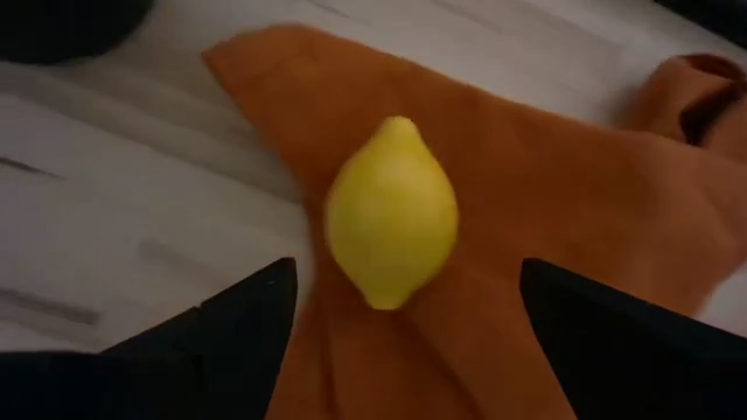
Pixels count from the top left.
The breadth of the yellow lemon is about 4.6 centimeters.
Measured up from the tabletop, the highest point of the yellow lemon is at 4.2 centimeters.
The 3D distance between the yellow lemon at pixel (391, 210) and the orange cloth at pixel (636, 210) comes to 8.3 centimeters.
